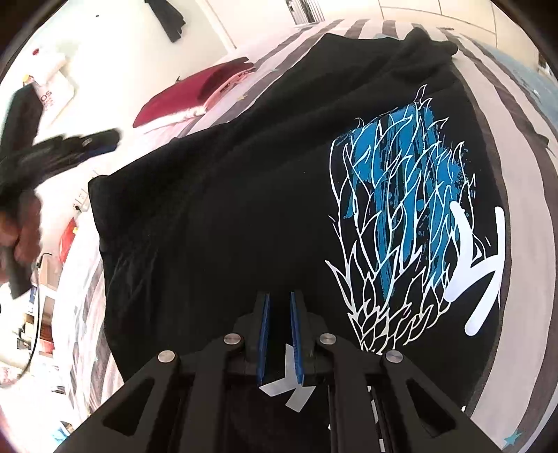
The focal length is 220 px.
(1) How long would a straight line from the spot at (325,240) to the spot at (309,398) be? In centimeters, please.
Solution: 9.2 centimeters
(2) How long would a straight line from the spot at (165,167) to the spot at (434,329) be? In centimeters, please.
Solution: 26.1 centimeters
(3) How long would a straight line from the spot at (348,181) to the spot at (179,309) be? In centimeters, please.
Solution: 15.1 centimeters
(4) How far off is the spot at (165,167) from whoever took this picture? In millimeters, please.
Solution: 197 millimeters
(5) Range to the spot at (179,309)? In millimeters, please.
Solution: 140 millimeters
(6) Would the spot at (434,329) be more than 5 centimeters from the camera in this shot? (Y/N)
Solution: Y
